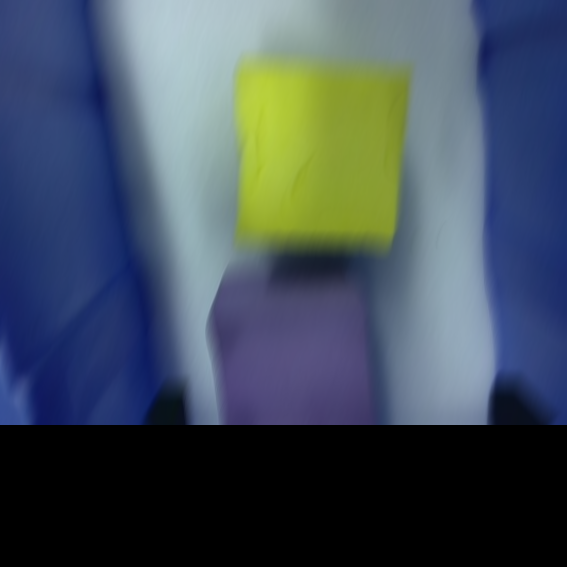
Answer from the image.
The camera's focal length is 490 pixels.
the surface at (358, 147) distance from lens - 168 millimeters.
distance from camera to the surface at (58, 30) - 188 millimeters.
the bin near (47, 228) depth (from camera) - 164 millimeters.
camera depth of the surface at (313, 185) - 170 millimeters.
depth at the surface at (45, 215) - 163 millimeters.
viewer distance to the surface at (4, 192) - 142 millimeters.
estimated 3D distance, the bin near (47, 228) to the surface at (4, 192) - 24 millimeters.
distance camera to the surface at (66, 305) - 171 millimeters.
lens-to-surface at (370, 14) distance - 221 millimeters.
